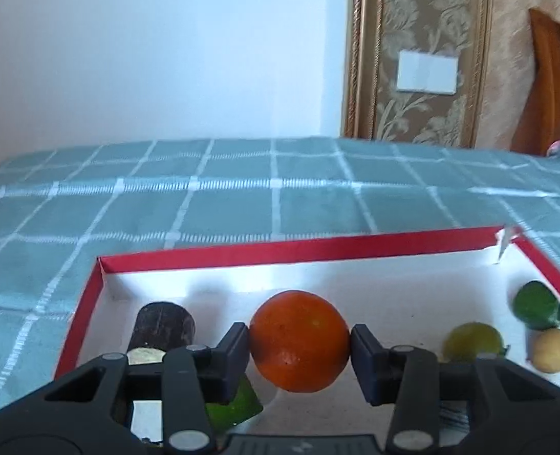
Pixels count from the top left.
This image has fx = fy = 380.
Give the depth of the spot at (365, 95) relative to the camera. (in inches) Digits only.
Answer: 29.5
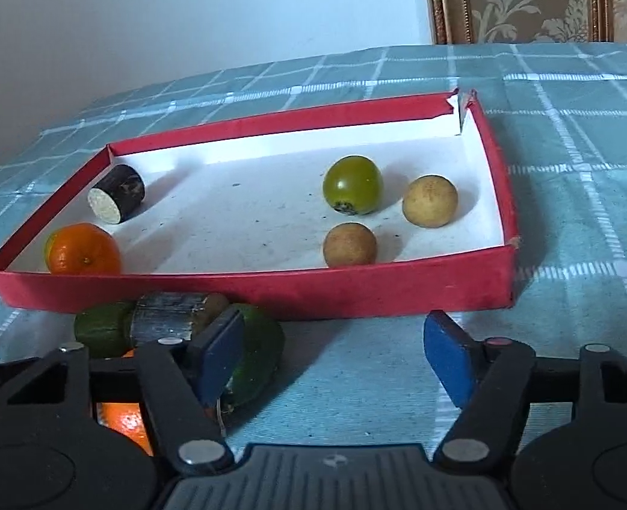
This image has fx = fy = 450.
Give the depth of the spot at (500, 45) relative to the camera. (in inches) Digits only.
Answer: 20.9
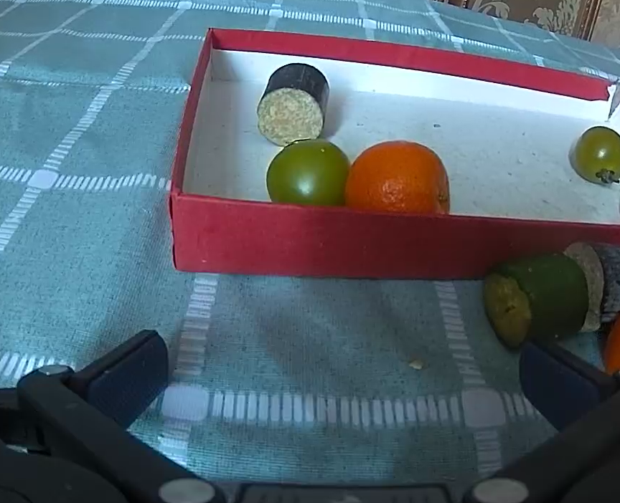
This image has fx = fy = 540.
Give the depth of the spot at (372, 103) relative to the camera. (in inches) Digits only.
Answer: 12.7
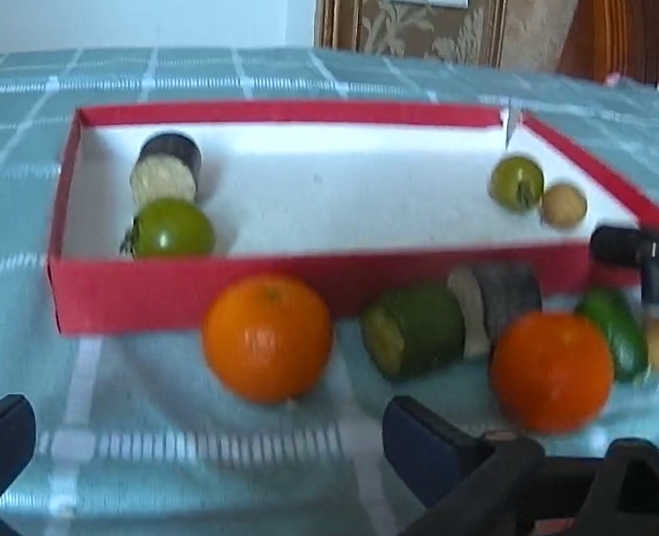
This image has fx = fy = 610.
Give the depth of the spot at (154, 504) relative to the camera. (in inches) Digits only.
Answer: 6.1
